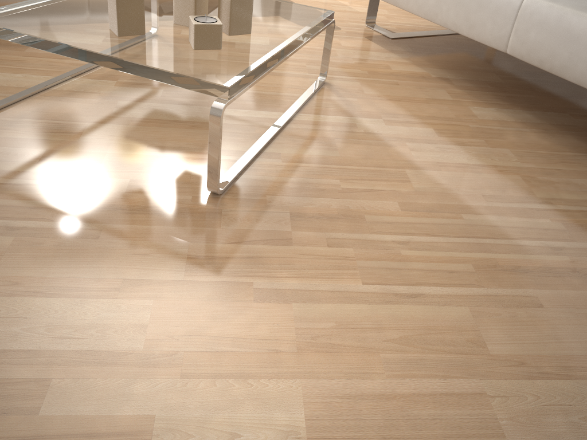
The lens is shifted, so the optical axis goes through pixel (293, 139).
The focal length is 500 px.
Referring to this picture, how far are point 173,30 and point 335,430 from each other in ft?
3.10

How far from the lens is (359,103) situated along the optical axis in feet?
5.24

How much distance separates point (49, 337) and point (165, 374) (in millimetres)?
185

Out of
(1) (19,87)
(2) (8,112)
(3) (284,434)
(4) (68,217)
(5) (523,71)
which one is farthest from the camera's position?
(5) (523,71)

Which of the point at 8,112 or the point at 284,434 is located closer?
the point at 284,434

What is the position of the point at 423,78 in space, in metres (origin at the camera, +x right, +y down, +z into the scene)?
(0.48, -0.23, 1.86)

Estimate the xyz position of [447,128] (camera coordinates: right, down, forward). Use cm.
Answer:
(46, -3, 151)

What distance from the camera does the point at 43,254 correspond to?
0.88 m

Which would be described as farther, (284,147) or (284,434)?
(284,147)

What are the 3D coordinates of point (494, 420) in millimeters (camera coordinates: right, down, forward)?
(281, 393, 701)

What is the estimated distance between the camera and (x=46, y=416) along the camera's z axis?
64 cm

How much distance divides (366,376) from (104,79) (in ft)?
3.90

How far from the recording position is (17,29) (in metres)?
1.13

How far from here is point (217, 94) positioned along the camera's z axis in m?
1.00

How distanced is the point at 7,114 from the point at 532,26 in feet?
4.88

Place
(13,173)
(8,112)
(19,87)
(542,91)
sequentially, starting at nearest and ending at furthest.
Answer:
1. (13,173)
2. (8,112)
3. (19,87)
4. (542,91)

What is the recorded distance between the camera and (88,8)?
132cm

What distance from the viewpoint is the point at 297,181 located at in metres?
1.17

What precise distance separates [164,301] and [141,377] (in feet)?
0.46

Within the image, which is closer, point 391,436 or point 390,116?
point 391,436

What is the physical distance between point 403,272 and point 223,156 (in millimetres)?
517

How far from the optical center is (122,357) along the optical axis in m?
0.72

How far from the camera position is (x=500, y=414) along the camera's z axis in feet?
2.33
